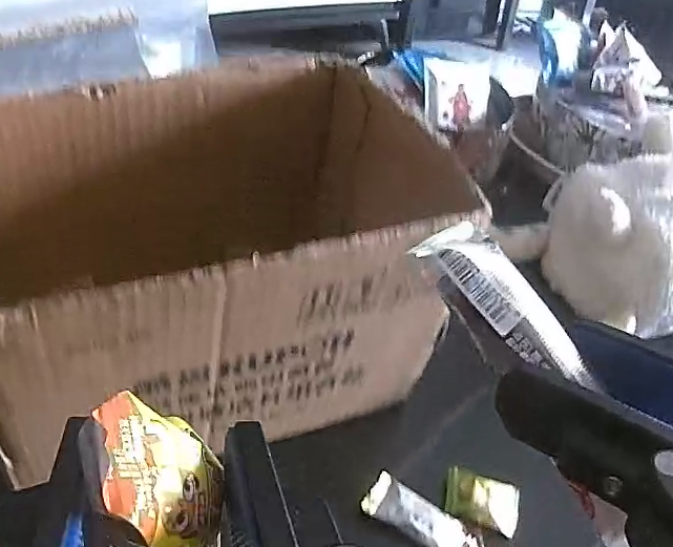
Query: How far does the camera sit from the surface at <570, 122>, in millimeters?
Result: ~576 mm
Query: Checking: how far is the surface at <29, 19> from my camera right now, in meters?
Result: ~0.344 m
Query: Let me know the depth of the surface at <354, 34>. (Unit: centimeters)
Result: ~169.5 cm
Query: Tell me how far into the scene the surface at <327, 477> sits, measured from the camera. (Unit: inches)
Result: ~13.7 in
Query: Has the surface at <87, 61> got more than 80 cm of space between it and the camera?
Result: no
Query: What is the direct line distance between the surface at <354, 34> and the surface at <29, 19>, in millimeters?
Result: ~1459 mm
